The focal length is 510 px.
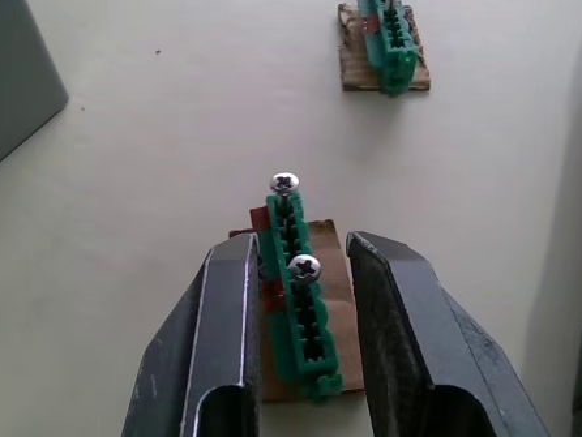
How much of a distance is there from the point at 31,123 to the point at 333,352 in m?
0.117

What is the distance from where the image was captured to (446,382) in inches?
2.45

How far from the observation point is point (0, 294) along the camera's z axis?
12.5 centimetres

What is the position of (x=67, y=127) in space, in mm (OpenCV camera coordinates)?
(-72, -29, 157)

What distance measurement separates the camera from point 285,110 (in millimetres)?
159

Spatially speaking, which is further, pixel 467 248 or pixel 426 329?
pixel 467 248

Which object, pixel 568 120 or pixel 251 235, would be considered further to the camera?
pixel 568 120

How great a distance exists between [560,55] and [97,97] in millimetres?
153

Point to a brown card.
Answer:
(337, 307)

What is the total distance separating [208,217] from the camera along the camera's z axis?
137mm

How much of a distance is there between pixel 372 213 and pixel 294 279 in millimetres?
38

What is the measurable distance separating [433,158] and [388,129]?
0.016m

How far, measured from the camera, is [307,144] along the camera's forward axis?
151 mm

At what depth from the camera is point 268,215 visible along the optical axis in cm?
12.4

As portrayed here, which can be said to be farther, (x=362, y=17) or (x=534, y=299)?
(x=362, y=17)

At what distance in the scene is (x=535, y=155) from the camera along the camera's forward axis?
14.7 centimetres

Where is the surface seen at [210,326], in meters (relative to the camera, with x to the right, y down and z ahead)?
(-0.011, 0.015, 0.068)

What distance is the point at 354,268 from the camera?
10.2 centimetres
